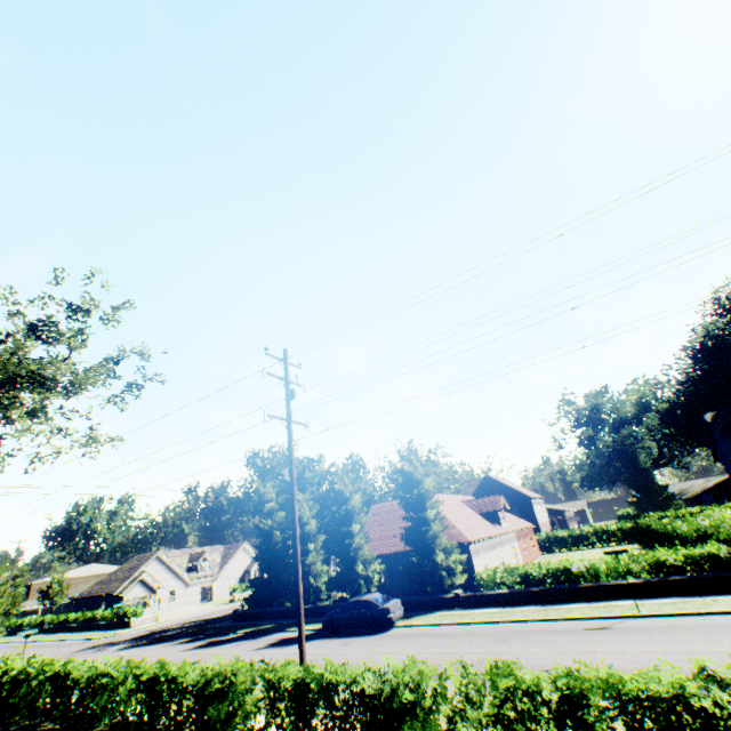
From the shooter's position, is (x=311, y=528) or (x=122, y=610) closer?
(x=311, y=528)

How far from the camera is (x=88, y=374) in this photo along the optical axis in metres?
19.4

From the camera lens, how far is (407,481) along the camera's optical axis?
27.0 metres

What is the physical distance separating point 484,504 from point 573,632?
23.6 m

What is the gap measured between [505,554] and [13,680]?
32.9 m

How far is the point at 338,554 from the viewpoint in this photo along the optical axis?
27969mm

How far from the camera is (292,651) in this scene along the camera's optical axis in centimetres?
1855

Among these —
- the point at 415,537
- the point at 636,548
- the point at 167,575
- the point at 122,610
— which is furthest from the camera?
the point at 167,575

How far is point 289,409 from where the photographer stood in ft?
46.1

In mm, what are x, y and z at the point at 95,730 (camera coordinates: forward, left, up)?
(12469, 9215, -12449)

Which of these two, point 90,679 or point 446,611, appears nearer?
point 90,679

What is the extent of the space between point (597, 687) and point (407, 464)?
2267cm

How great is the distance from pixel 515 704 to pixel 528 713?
219 millimetres

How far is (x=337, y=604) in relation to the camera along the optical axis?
85.5 feet

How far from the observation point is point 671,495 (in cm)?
6894

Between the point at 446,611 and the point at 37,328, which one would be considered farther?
the point at 446,611

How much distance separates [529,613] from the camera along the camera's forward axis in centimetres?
1808

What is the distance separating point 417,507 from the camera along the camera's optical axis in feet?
85.3

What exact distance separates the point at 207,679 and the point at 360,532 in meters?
20.0

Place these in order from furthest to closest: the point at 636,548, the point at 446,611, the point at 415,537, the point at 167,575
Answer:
the point at 167,575 > the point at 636,548 > the point at 415,537 > the point at 446,611

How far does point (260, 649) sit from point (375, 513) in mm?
16690

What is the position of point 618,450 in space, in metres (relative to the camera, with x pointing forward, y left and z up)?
(75.12, -52.00, -17.49)

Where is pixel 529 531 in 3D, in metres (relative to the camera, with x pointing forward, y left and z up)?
(44.38, -19.90, -20.18)
